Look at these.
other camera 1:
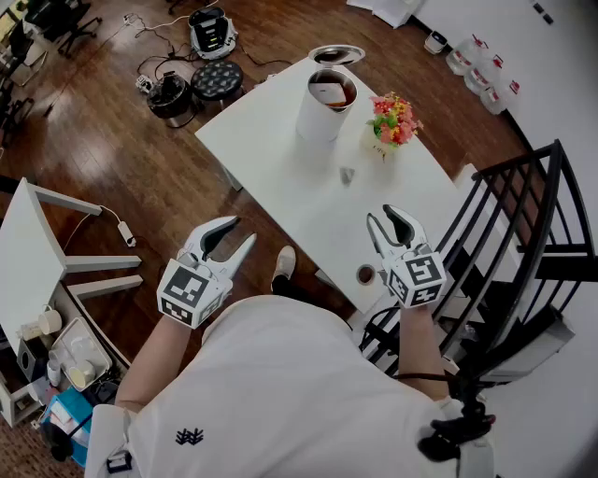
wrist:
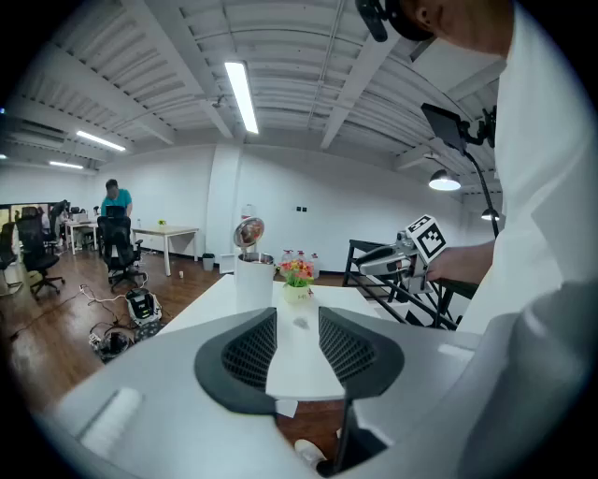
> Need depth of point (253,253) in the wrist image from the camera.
Approximately 0.53 meters
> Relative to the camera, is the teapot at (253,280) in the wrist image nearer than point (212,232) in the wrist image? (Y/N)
Y
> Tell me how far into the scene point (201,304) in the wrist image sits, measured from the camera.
Approximately 0.48 meters
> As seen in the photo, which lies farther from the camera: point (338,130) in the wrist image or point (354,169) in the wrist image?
Point (354,169) in the wrist image
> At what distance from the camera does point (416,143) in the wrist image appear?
Approximately 2.02 meters
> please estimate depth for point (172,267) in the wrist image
Approximately 2.22 meters
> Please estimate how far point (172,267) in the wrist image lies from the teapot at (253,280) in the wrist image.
Approximately 2.97 meters
